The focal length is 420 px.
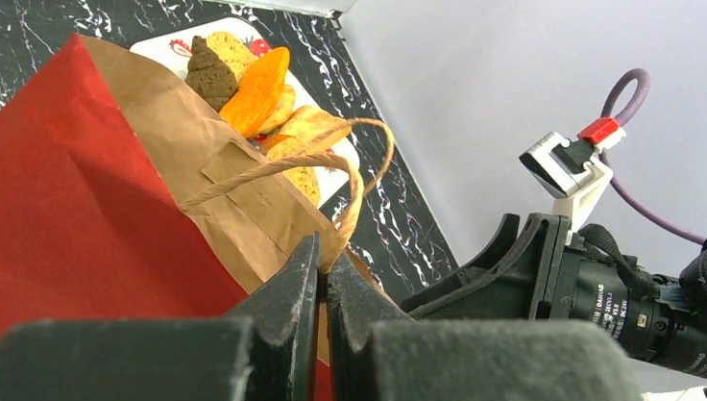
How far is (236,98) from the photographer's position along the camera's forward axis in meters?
0.57

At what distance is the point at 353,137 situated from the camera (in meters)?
0.78

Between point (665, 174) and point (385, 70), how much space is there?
0.54 m

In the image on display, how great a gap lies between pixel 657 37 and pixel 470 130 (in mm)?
303

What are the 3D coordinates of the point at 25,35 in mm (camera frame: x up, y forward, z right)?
(201, 473, -398)

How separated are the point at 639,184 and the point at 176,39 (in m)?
0.73

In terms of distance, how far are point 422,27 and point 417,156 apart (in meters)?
0.26

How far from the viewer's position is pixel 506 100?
29.51 inches

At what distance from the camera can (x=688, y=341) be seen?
248mm

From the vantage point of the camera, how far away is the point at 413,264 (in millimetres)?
741

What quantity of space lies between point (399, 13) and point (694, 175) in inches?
22.85

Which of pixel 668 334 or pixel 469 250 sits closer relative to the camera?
pixel 668 334

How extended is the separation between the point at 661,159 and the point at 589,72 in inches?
6.45

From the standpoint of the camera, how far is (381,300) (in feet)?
0.29

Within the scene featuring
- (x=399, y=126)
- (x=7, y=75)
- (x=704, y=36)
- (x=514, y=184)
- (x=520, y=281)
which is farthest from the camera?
(x=399, y=126)

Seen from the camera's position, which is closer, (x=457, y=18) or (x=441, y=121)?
(x=457, y=18)

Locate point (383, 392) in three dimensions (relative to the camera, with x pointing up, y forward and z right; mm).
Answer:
(-15, 32, 2)

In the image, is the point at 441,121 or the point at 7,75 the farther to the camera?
the point at 441,121

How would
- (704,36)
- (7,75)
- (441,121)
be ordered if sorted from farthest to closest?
1. (441,121)
2. (704,36)
3. (7,75)

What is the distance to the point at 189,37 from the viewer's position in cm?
62.8

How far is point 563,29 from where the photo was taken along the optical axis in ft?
2.20

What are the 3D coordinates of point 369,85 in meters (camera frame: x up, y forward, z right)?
(0.252, 0.908, 0.033)

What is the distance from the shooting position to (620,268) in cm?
26.7
